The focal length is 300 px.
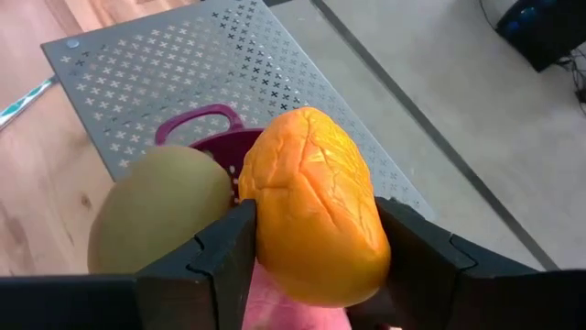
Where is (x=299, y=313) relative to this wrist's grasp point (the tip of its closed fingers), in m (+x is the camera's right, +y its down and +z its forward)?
(-0.007, 0.039, 0.004)

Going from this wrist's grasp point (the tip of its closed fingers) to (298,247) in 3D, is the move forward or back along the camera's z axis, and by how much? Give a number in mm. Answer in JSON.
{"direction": "back", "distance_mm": 24}

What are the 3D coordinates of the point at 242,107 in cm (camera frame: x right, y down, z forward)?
(-4.5, -5.1, 27.4)

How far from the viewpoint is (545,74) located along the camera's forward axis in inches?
81.75

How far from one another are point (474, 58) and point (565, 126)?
71.6cm

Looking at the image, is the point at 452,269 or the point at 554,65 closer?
the point at 452,269

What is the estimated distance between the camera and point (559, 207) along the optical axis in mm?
1614

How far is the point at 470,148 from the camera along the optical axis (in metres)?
1.652

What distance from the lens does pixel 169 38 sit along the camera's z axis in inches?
11.35

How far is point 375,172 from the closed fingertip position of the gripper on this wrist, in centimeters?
18.1

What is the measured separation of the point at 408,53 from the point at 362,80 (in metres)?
0.450

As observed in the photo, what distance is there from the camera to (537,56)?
2019 millimetres

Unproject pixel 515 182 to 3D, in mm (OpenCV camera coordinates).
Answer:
(1233, 108, 1622)

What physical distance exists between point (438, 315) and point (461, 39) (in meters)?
2.448

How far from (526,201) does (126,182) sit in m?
1.981

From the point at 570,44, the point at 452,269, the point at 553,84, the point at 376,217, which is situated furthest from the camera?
the point at 553,84

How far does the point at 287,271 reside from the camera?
87mm

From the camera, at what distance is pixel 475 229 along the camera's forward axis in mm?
1434

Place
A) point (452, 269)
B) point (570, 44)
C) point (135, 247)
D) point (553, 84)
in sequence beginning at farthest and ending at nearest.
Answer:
1. point (553, 84)
2. point (570, 44)
3. point (135, 247)
4. point (452, 269)

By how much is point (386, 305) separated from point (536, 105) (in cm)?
241.9

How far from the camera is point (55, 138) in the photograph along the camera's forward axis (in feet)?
1.170

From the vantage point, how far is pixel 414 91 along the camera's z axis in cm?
173.5

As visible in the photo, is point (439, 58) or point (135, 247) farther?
point (439, 58)

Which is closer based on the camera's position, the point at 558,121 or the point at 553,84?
the point at 558,121

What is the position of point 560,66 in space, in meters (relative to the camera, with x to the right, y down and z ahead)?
(1.953, -0.700, 2.141)

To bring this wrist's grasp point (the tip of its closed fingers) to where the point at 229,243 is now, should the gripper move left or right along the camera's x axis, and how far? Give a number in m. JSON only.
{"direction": "left", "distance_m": 0.026}

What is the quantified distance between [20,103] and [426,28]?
222.7cm
